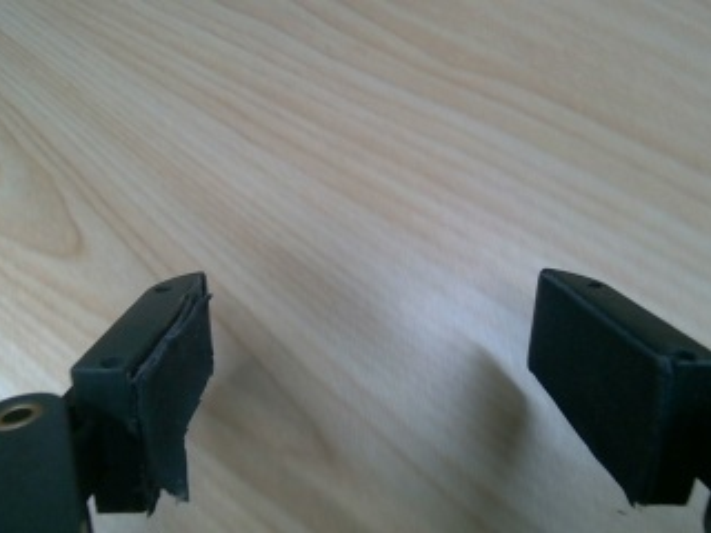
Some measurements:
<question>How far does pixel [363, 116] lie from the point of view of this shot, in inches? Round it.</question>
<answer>Depth: 6in.</answer>
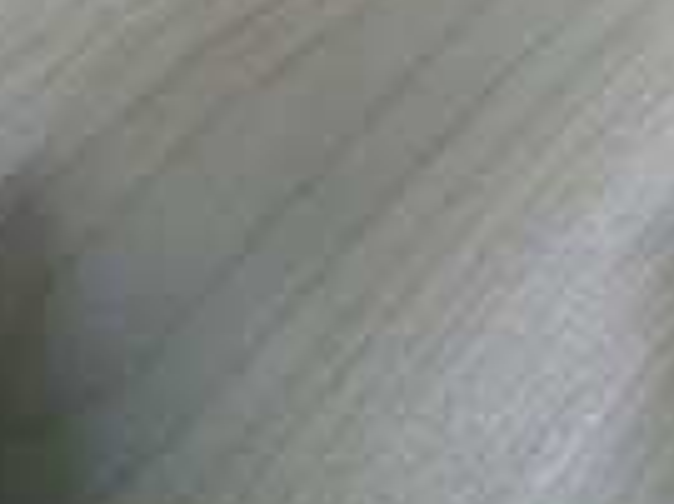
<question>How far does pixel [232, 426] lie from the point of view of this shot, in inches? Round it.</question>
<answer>Depth: 4in.</answer>
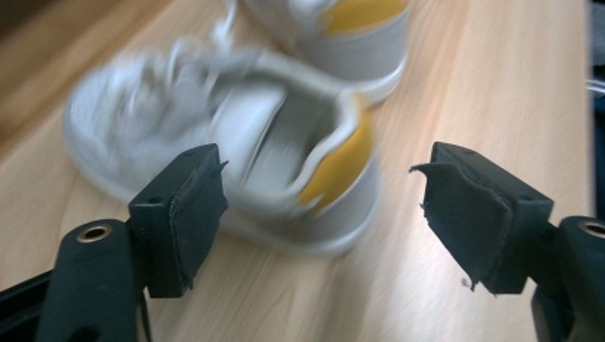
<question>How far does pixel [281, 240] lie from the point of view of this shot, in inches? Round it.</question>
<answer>Depth: 6in.</answer>
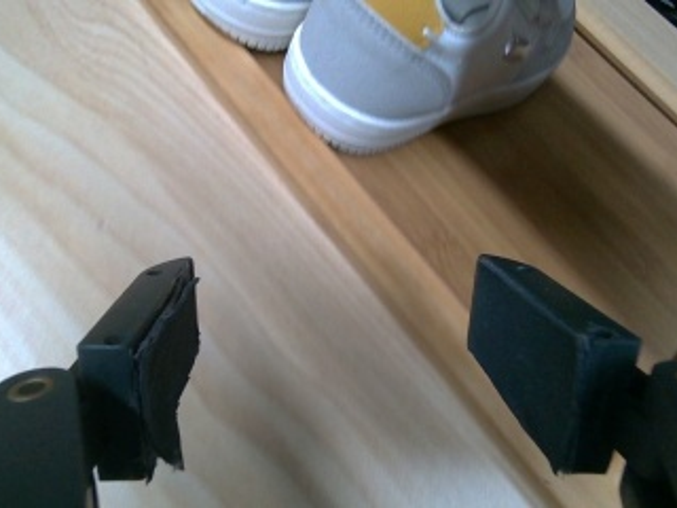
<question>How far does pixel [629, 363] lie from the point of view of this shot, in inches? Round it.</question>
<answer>Depth: 3in.</answer>
